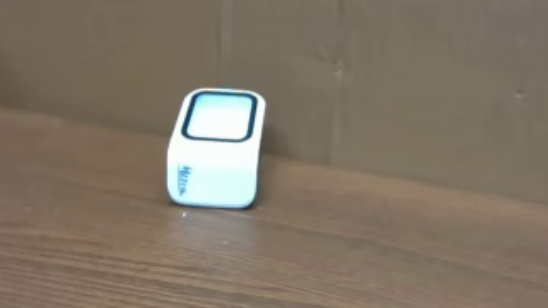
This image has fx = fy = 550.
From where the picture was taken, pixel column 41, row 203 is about 54.2 centimetres away.
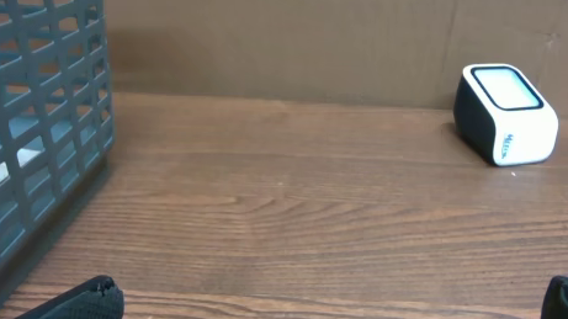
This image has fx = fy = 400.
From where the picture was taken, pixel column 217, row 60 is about 62.3 centimetres away.
